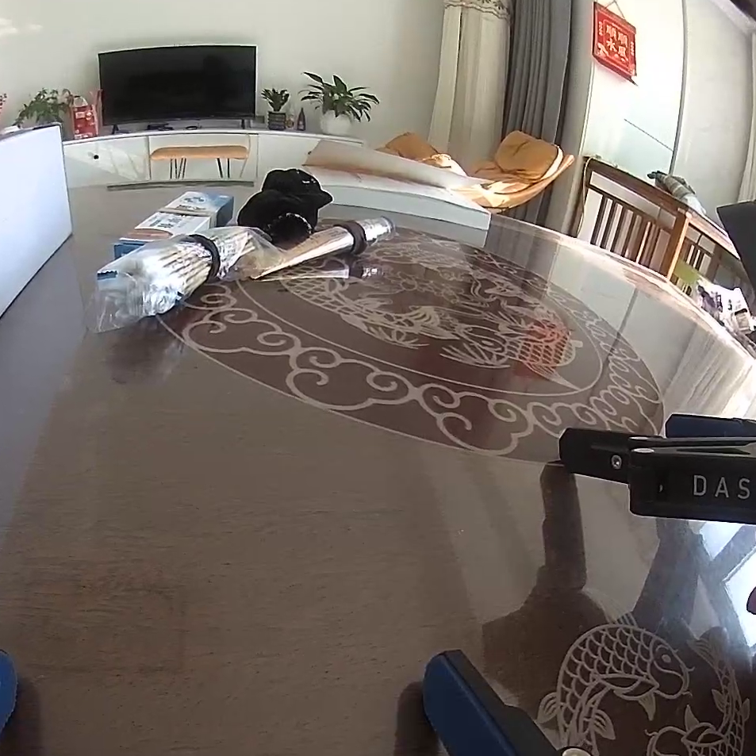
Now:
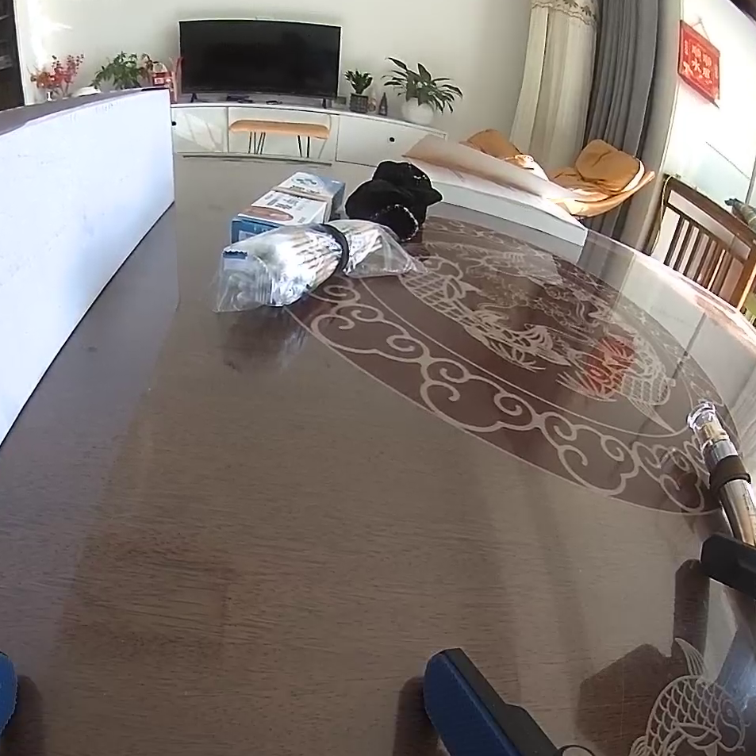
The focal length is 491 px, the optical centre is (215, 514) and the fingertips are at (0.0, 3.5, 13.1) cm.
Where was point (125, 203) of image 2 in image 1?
[13, 240]
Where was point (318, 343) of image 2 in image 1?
[188, 348]
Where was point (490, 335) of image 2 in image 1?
[370, 320]
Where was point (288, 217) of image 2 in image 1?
[167, 235]
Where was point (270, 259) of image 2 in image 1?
[139, 273]
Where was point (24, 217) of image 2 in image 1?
out of view
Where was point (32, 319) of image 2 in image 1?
out of view
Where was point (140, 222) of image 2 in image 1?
[33, 256]
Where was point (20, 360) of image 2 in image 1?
out of view
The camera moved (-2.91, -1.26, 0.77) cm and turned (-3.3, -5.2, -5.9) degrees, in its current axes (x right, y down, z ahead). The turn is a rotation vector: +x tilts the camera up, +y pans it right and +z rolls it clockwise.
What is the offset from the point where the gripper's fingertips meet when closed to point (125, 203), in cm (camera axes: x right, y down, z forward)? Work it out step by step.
In image 1: (13, 240)
Lens distortion: too large to triangulate
Depth ≈ 23.4 cm
Right of the camera ≈ -5.0 cm
Down from the camera ≈ -17.6 cm
Offset = (right, down, depth) - fingertips = (-5.0, -17.6, 23.4) - (0.0, 3.5, 13.1) = (-5.0, -21.1, 10.3) cm
Between the fingers? no
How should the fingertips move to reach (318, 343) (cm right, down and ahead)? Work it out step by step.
In image 1: (188, 348)
Lens distortion: too large to triangulate
Depth ≈ 19.8 cm
Right of the camera ≈ 4.4 cm
Down from the camera ≈ -7.3 cm
Offset = (right, down, depth) - fingertips = (4.4, -7.3, 19.8) - (0.0, 3.5, 13.1) = (4.4, -10.8, 6.7) cm
Between the fingers? no
